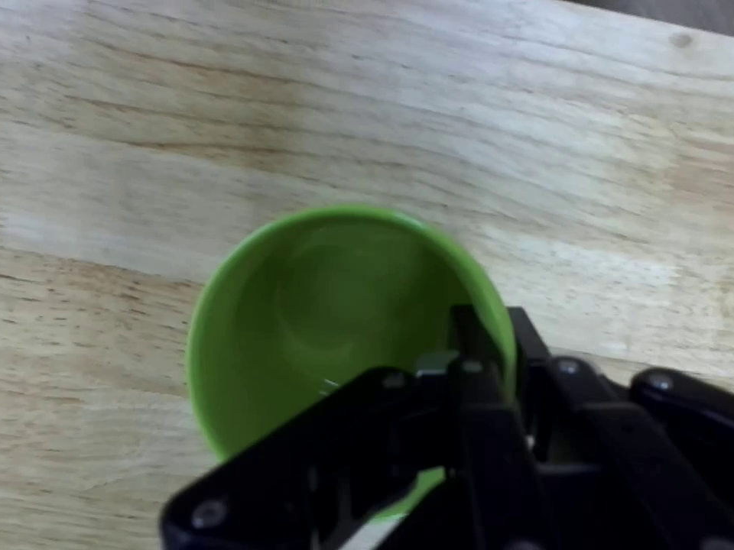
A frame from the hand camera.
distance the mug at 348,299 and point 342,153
6.0cm.
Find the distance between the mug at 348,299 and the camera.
21.9cm.
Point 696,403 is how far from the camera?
11.0cm.
